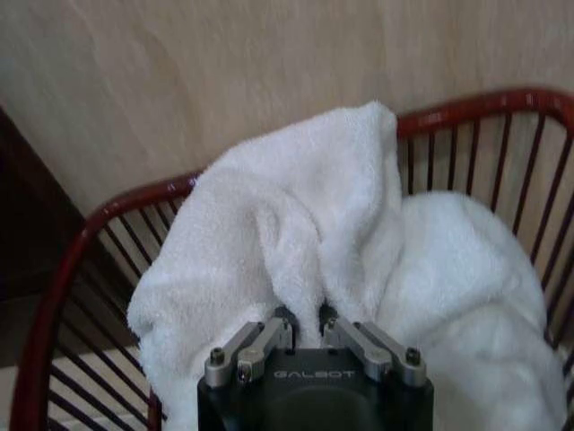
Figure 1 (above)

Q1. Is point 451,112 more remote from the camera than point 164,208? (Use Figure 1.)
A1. No.

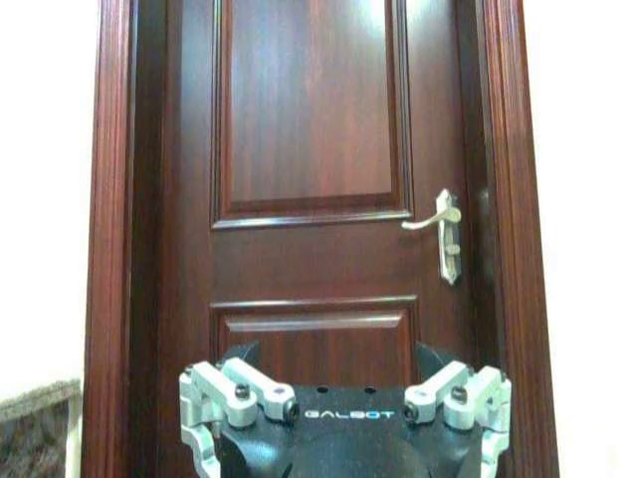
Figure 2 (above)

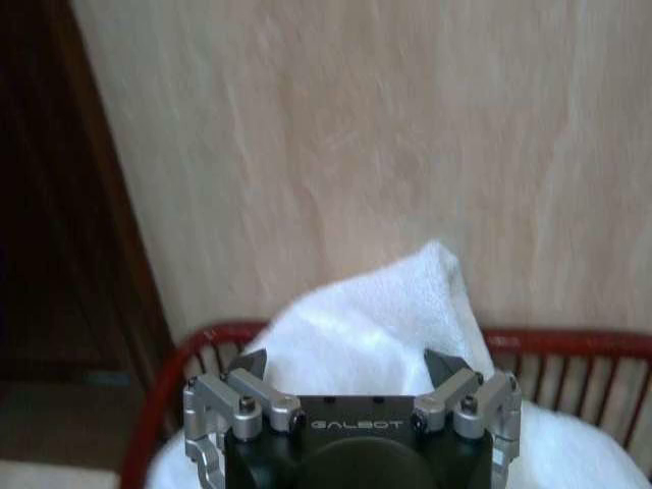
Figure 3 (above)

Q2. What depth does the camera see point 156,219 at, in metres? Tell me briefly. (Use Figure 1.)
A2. 0.273 metres, roughly.

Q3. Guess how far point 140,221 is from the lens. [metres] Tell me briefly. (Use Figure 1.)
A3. Roughly 0.277 metres.

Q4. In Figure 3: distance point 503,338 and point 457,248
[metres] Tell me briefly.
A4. 0.062 metres or so.

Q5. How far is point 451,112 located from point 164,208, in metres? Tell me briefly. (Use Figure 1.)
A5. Around 0.249 metres, point to point.

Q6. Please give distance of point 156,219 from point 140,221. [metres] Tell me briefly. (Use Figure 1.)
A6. Around 0.018 metres, point to point.

